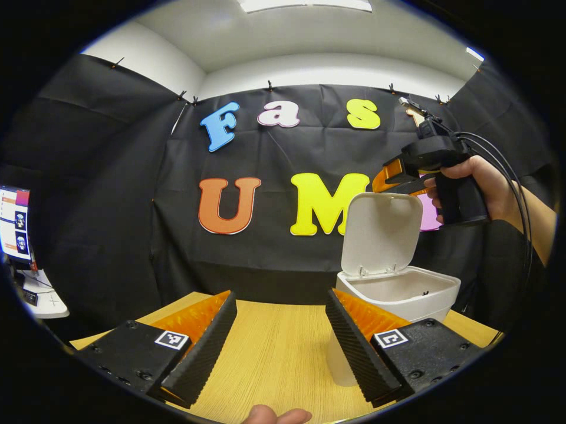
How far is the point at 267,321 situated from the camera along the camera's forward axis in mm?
522

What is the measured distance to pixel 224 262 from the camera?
73.2cm

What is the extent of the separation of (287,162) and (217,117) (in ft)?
1.737

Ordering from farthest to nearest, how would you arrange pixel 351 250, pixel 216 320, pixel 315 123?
1. pixel 315 123
2. pixel 351 250
3. pixel 216 320

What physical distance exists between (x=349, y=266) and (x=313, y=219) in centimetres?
43.9

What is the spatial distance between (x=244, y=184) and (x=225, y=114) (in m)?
0.512

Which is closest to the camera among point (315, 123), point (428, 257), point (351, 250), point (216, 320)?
point (216, 320)

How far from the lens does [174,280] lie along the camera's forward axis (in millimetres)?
737

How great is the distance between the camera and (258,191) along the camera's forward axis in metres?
0.796

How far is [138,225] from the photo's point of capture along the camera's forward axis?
0.664 meters

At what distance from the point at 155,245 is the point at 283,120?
0.927 m

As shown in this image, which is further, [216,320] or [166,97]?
[166,97]

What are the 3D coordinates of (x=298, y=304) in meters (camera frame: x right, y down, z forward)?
(0.062, 0.419, 0.670)

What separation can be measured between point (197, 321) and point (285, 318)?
572 mm

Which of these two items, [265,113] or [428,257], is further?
[265,113]

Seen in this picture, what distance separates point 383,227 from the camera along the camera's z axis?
32.8 centimetres

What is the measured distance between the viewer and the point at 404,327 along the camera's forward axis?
0.215ft

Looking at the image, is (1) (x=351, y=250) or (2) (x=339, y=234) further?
(2) (x=339, y=234)

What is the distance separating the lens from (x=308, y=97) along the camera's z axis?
848 millimetres

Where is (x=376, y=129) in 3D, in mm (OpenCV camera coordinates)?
(467, -477, 780)

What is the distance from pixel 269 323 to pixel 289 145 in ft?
2.699

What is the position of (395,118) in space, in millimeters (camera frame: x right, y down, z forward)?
(603, -576, 761)

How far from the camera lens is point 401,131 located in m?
0.748
